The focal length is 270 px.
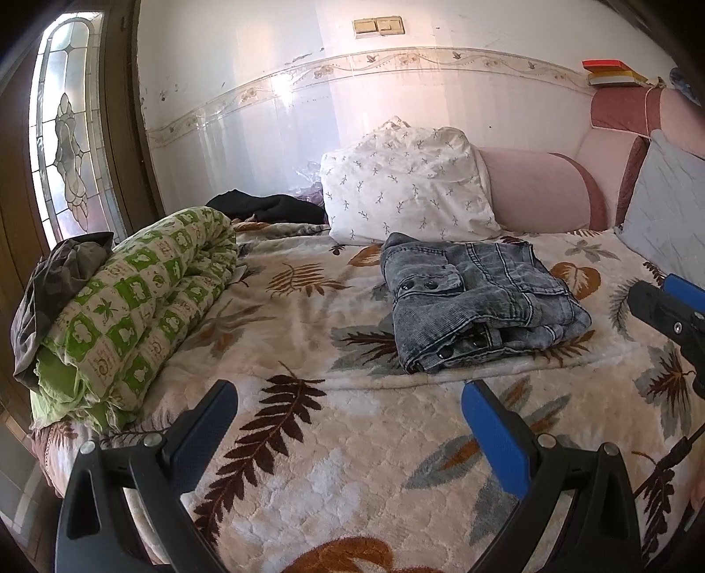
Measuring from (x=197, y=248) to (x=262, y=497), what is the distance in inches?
15.39

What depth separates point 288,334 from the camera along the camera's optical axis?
0.331m

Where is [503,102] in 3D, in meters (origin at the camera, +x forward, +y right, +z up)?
(0.620, 0.536, 0.687)

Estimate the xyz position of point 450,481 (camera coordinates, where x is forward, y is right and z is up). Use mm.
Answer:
(152, 73, -127)

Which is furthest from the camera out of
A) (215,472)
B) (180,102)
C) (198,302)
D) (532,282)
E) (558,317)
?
(180,102)

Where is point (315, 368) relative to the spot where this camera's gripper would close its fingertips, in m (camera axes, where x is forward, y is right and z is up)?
(0.150, -0.034, -0.034)

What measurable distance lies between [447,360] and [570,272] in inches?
14.00

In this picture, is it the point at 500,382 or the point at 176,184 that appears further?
the point at 176,184

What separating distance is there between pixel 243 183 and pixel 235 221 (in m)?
0.381

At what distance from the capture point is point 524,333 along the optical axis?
22.2 centimetres

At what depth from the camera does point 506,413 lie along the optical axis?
0.259ft

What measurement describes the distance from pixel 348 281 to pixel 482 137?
0.755 metres

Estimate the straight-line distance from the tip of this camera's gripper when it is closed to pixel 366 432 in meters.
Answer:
0.101

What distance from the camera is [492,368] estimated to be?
0.755ft

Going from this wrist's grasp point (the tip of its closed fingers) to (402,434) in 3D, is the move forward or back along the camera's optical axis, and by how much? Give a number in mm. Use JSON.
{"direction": "forward", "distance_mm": 65}

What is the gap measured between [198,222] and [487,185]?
0.624 meters

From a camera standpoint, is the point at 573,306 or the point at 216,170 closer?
the point at 573,306

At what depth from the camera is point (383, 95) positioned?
2.297 ft

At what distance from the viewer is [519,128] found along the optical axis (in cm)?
65.7

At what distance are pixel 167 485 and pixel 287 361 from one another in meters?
0.250

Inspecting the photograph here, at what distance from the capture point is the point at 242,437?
20.2 centimetres

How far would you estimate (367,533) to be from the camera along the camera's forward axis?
130mm

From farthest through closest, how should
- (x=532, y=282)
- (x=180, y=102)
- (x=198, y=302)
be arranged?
1. (x=180, y=102)
2. (x=198, y=302)
3. (x=532, y=282)

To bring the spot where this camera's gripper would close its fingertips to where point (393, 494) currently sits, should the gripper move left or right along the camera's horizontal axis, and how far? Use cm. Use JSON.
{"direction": "right", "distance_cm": 3.2}

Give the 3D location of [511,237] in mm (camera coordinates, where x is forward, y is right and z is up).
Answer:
(521, 372, 149)

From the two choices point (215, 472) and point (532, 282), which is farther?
point (532, 282)

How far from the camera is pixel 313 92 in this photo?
2.370 feet
